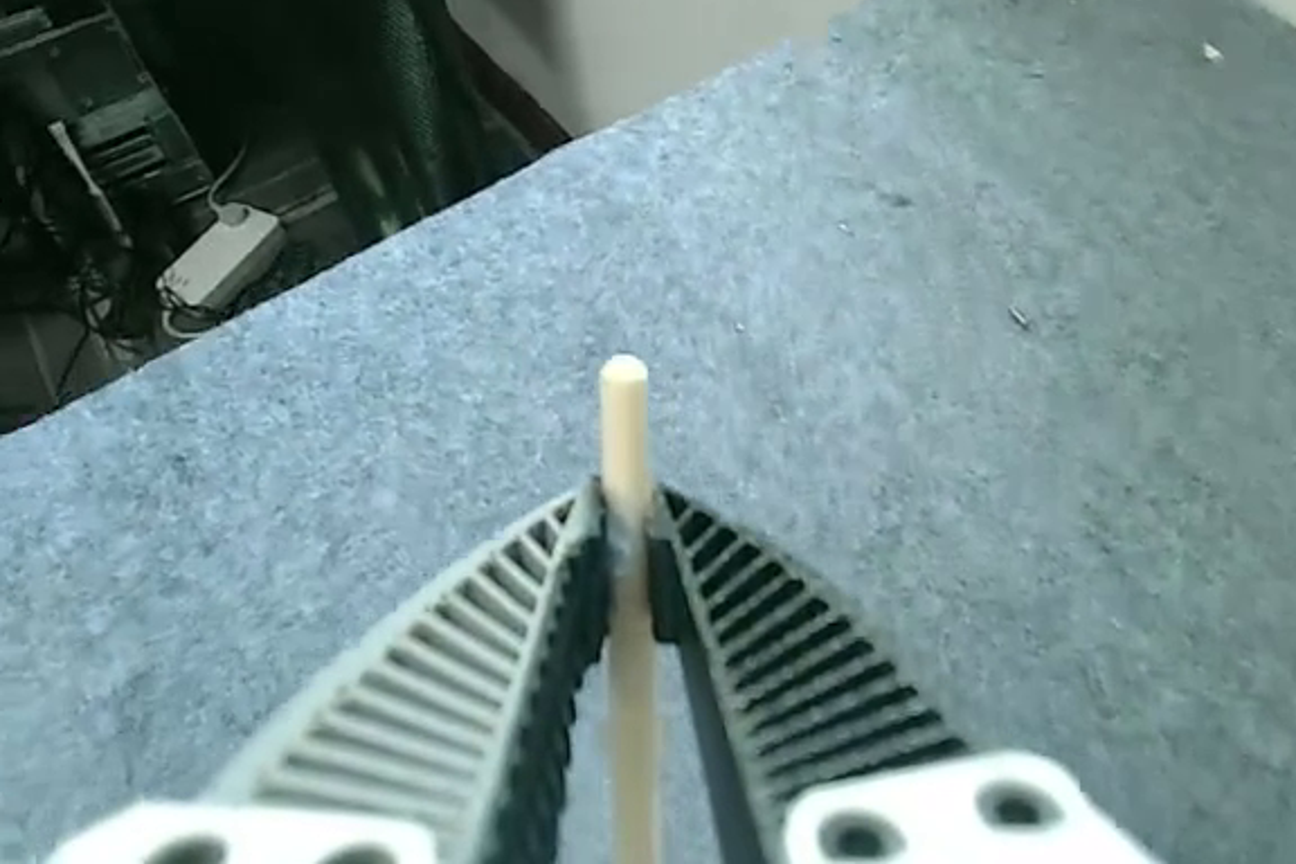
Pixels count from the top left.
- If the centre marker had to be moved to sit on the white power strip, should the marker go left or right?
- Left
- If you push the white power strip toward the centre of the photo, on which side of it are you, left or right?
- Left
